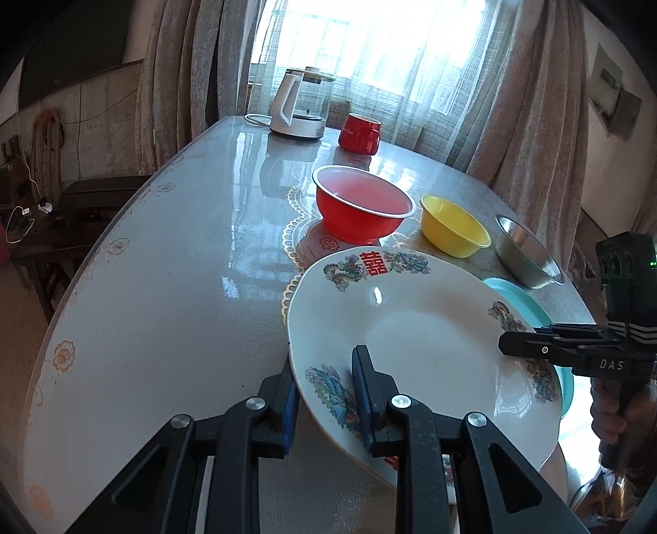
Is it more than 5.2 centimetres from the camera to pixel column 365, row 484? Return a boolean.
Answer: True
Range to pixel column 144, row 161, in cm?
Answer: Around 83 centimetres
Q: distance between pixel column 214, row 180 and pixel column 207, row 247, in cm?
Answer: Around 15 centimetres
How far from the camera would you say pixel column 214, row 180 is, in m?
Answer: Around 0.29 metres
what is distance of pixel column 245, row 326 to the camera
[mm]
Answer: Around 166 millimetres
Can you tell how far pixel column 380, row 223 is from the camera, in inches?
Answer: Around 9 inches
